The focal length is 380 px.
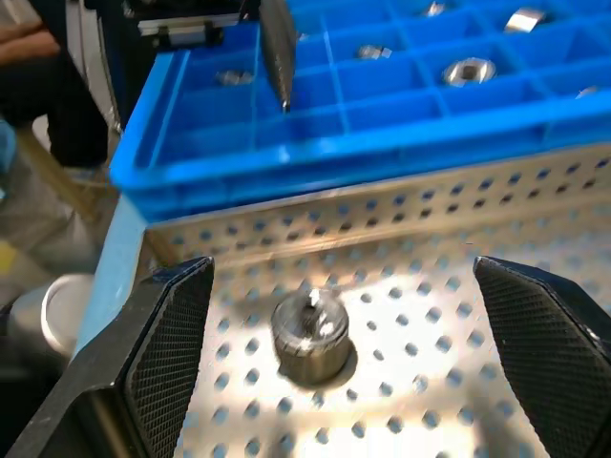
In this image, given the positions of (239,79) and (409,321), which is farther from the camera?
(239,79)

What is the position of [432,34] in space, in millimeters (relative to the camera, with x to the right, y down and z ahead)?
(102, -150, 285)

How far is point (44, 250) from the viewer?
0.945m

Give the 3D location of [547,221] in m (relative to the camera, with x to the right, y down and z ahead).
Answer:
(0.132, -0.004, 0.198)

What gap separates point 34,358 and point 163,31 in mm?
288

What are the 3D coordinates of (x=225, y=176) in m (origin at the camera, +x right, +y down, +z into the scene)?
(-0.037, -0.026, 0.189)

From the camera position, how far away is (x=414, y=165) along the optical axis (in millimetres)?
189

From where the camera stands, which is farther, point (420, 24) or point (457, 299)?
point (420, 24)

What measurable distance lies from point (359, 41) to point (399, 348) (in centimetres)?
23.2

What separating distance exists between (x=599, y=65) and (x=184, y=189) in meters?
0.252

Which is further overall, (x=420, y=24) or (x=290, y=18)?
(x=420, y=24)

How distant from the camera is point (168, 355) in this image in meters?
0.070

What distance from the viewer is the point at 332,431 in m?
0.152

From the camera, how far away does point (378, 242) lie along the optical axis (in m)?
0.205

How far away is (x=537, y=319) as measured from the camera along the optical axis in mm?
75

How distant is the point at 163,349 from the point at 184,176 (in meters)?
0.126

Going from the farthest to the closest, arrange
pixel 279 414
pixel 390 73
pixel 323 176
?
pixel 390 73 > pixel 323 176 > pixel 279 414

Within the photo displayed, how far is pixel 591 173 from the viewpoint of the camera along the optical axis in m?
0.185

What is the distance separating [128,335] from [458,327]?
15.0 cm

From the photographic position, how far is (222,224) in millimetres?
192

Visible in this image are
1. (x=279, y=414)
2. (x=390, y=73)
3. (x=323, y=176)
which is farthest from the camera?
(x=390, y=73)

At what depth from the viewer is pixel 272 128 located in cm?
24.4

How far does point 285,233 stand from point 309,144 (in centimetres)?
4.9
